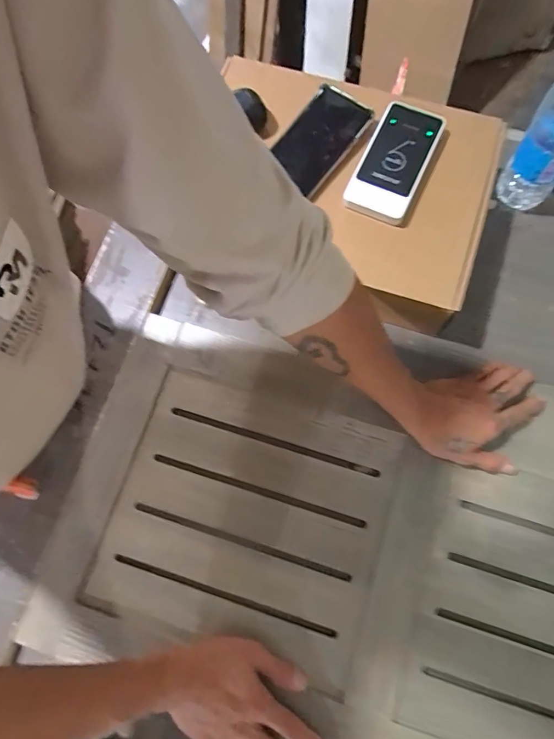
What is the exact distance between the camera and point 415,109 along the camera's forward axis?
1.560 ft

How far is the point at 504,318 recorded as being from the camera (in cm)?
50.3

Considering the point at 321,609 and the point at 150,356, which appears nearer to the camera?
the point at 321,609

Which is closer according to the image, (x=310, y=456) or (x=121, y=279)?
(x=310, y=456)

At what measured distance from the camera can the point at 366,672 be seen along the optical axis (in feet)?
1.346

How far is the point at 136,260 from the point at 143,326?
0.096 metres

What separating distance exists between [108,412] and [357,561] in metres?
0.339

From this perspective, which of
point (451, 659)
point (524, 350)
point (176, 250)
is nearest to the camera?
point (176, 250)

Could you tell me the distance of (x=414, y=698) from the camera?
1.313 ft

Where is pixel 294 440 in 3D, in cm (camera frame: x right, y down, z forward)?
(2.2, 8.6, 48.6)

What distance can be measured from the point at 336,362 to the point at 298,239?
124mm

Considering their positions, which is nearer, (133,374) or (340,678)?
(340,678)

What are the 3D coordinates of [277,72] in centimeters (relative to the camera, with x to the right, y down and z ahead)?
(0.2, -37.3, 52.4)

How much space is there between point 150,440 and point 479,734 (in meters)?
0.467

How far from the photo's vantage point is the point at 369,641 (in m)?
0.418

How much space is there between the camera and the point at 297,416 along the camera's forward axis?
19.32 inches

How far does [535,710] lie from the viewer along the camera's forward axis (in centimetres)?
38.6

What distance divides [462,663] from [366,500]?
188mm

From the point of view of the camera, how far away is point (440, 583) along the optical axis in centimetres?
42.9

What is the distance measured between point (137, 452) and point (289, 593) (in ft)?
0.780

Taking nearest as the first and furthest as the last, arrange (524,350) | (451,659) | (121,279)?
(451,659), (524,350), (121,279)

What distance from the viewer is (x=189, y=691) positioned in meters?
0.389

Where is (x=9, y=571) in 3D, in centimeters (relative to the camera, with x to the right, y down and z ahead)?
(-29.2, 22.4, 47.5)
